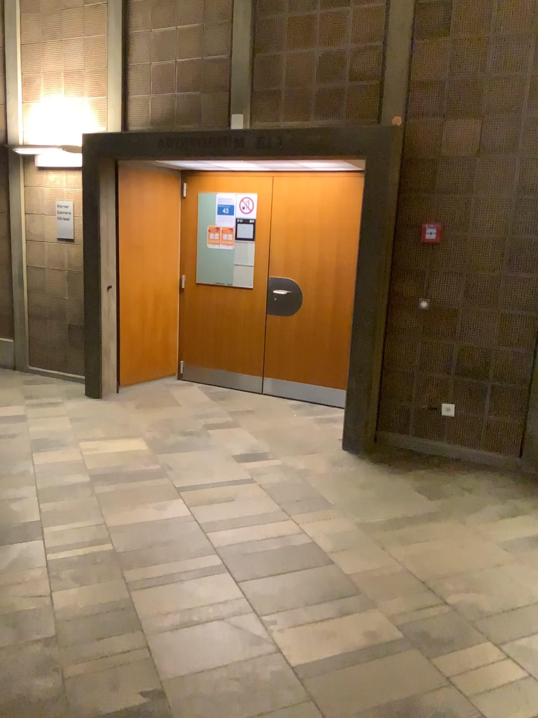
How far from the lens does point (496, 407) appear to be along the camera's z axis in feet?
13.7

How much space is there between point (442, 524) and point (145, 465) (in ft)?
6.08

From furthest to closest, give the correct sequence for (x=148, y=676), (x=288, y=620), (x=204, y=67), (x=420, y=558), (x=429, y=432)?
(x=204, y=67) > (x=429, y=432) > (x=420, y=558) > (x=288, y=620) > (x=148, y=676)

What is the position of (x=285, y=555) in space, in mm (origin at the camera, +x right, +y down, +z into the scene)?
(86, 980, 2855)

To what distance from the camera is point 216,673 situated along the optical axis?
2.06 m

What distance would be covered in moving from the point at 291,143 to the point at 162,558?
291cm

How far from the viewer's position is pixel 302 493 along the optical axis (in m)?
3.57

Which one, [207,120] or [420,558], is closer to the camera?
[420,558]

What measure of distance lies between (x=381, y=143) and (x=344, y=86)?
0.63 metres

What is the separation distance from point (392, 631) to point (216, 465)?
1825 mm

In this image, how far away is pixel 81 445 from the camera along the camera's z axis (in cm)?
409

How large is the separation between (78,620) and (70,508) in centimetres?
97

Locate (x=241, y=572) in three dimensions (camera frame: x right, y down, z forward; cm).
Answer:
(-12, 100, 269)

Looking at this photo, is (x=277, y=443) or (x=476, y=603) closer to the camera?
(x=476, y=603)

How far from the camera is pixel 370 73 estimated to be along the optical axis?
4.20m

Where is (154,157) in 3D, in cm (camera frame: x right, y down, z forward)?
(-91, -155, 477)

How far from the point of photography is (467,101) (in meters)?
3.95

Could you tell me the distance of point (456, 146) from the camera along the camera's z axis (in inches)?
158

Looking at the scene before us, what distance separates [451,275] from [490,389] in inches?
33.7

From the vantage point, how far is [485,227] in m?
4.03

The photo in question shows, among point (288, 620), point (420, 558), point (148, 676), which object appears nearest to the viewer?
point (148, 676)

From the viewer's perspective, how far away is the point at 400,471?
4016 millimetres
